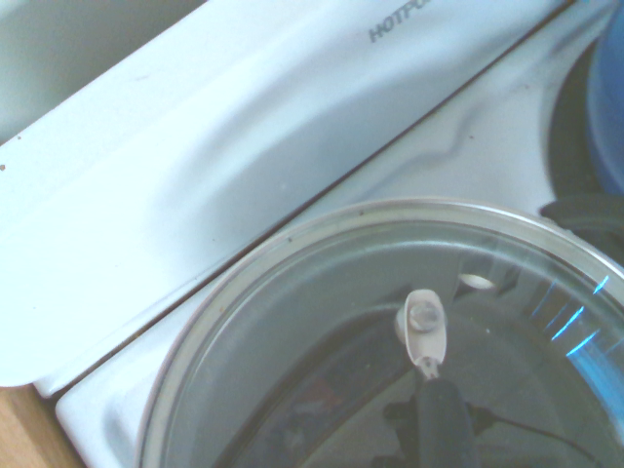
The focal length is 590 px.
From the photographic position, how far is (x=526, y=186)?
32.6 centimetres

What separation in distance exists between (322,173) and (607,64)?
0.469 ft

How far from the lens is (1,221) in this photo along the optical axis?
8.52 inches

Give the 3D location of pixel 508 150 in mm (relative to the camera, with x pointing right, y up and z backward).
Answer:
(108, 43, -331)

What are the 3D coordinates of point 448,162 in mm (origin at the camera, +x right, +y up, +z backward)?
(75, 37, -330)

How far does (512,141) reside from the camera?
331mm

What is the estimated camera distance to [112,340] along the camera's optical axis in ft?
0.977

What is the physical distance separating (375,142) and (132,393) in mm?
183

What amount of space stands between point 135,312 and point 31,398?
0.223 ft

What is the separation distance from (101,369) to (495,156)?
0.240 metres

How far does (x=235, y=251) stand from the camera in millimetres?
307

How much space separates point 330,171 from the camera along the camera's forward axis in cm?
30.9

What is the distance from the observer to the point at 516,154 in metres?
0.330

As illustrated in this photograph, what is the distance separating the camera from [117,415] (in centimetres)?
30.4

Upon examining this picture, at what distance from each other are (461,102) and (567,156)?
6.4 centimetres

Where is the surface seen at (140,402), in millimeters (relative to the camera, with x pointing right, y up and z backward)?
(-88, -89, -305)

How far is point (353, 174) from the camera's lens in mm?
322
